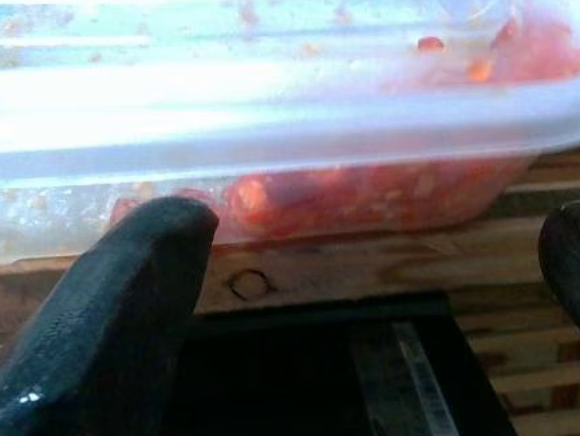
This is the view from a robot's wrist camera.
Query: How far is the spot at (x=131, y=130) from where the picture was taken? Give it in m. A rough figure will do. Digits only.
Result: 0.09
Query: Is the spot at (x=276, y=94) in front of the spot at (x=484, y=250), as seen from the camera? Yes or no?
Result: yes
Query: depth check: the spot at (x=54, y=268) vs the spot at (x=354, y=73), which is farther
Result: spot at (x=54, y=268)
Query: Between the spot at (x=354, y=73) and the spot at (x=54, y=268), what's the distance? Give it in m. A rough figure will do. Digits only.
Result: 0.08
